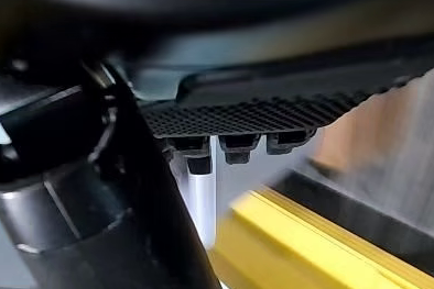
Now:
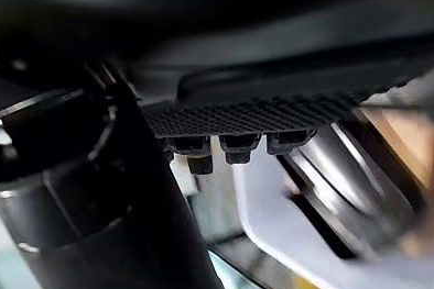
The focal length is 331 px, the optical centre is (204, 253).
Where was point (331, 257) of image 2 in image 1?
hidden
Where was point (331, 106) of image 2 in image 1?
on the gripper
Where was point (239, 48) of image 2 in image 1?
on the gripper
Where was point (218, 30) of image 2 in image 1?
on the gripper
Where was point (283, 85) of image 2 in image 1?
on the gripper
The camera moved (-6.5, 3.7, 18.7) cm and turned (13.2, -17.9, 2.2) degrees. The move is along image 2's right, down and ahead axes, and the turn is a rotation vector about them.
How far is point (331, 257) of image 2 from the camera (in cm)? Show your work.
In image 1: hidden, so can't triangulate
Depth ≈ 51.6 cm
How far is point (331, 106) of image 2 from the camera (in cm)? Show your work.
In image 1: it moves with the camera, so can't triangulate
Depth ≈ 7.1 cm
